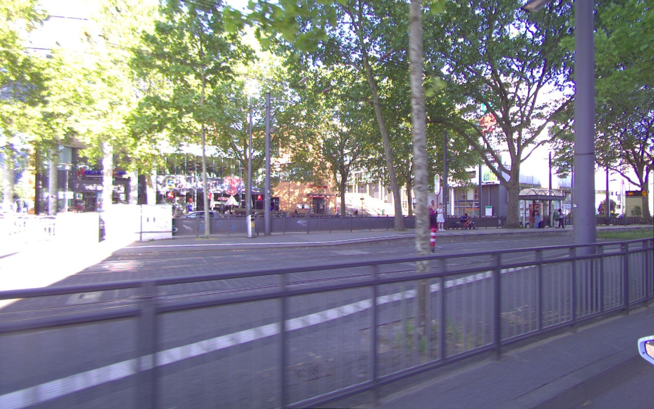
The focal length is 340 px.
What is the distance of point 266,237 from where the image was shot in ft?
48.9

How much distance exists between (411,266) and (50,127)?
31.8m

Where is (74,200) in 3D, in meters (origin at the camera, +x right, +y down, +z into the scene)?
(-34.88, -0.81, 45.94)

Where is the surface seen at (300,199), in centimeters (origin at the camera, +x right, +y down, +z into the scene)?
(-529, -136, 6052)

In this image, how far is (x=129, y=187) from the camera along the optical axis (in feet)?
147

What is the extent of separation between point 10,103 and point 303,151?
85.7ft

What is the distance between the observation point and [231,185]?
59.7 m

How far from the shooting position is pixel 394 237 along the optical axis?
15.2 meters

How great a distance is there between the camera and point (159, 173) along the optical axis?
177 feet

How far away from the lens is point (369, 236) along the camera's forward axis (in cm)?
1505

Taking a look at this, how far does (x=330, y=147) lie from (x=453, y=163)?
15861 mm

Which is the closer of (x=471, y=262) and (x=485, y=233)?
(x=471, y=262)

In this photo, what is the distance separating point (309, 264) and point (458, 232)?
11114mm

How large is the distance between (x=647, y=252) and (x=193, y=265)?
28.8ft

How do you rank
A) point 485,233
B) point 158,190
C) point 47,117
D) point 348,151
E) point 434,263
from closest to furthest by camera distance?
point 434,263 < point 485,233 < point 47,117 < point 348,151 < point 158,190

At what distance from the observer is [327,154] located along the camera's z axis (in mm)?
34858

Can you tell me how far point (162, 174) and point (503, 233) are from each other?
5116 cm

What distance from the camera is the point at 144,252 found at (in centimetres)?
1069

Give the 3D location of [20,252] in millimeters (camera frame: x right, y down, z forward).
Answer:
(-9264, 1304, 10043)

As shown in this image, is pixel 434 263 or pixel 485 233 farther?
pixel 485 233

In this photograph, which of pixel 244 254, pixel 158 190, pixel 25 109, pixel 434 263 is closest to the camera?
pixel 434 263

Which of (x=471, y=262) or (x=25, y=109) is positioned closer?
(x=471, y=262)

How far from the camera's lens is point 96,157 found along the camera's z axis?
3089 centimetres
